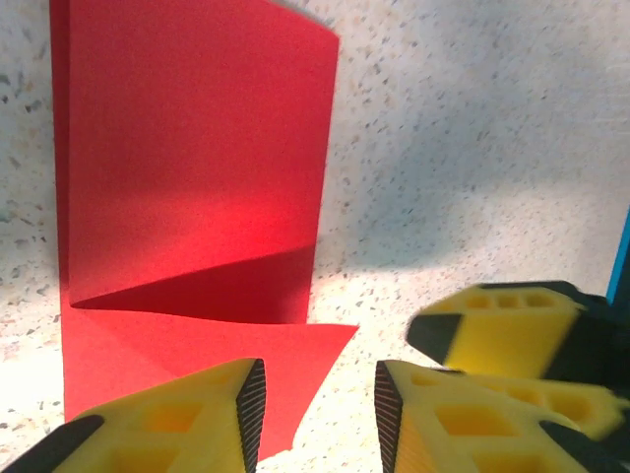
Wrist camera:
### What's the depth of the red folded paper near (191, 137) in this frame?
approximately 12.6 cm

